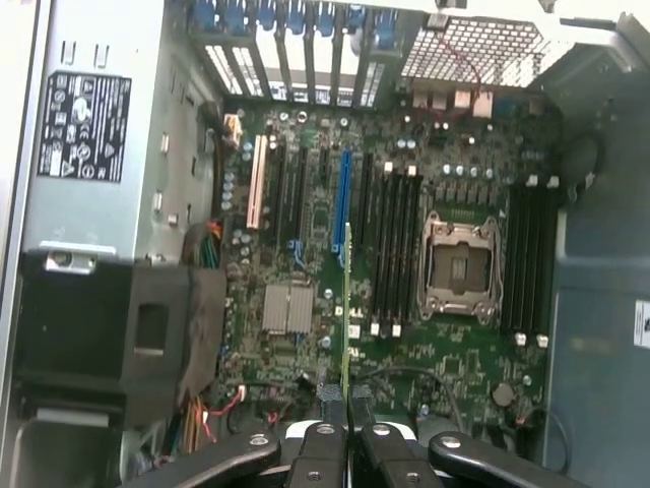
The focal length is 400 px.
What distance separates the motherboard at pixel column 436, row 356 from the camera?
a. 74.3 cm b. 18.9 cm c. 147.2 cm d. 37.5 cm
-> d
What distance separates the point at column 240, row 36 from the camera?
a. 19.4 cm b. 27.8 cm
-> b
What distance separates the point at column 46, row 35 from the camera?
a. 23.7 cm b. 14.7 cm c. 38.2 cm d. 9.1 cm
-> a
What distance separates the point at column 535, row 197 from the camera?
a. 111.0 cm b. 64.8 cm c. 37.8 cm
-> c
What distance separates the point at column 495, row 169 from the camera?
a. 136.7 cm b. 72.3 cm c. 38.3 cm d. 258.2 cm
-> c
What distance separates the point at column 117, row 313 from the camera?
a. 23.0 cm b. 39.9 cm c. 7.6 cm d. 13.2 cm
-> a
